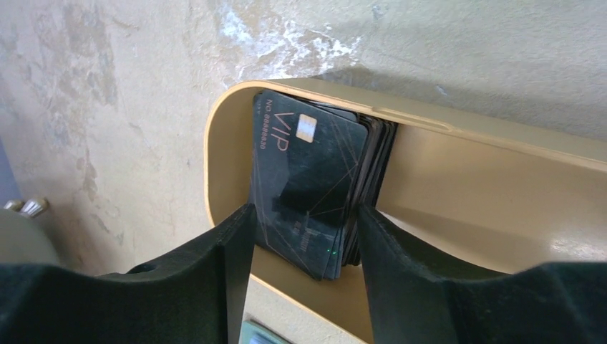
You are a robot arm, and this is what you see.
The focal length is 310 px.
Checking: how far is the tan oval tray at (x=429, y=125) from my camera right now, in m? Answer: 0.096 m.
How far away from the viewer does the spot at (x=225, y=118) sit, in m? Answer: 0.146 m.
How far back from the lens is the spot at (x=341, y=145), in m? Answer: 0.123 m.
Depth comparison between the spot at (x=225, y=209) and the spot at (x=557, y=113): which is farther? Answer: The spot at (x=225, y=209).
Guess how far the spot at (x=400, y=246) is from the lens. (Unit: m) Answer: 0.091 m.
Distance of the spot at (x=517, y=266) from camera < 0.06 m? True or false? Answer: False.
